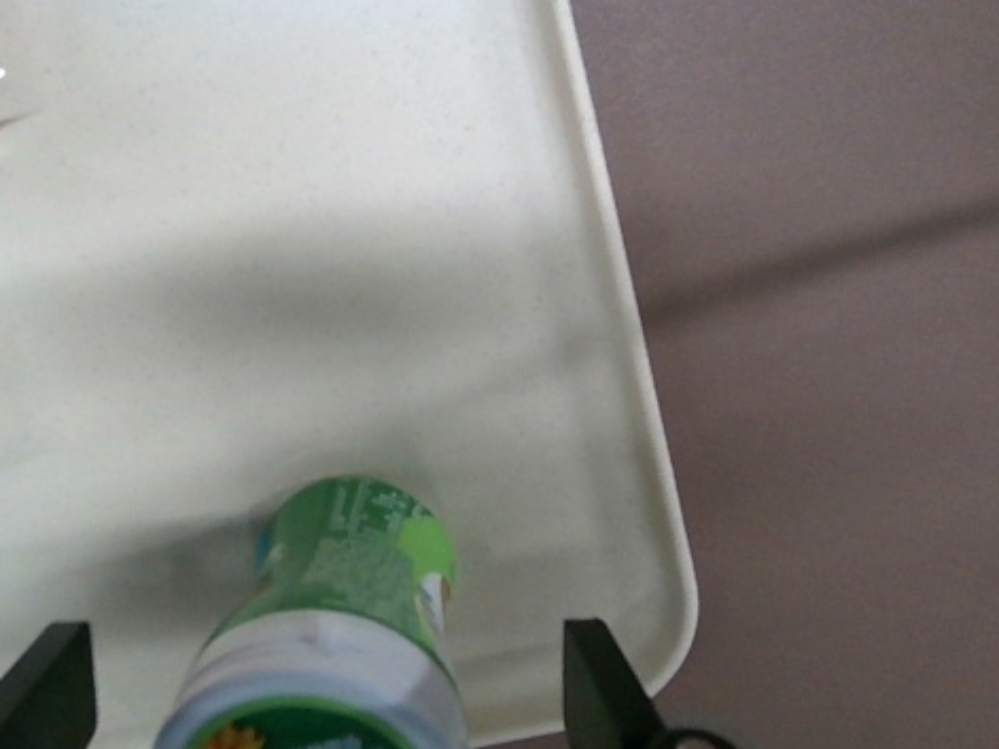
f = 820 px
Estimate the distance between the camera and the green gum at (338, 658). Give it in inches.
5.2 in
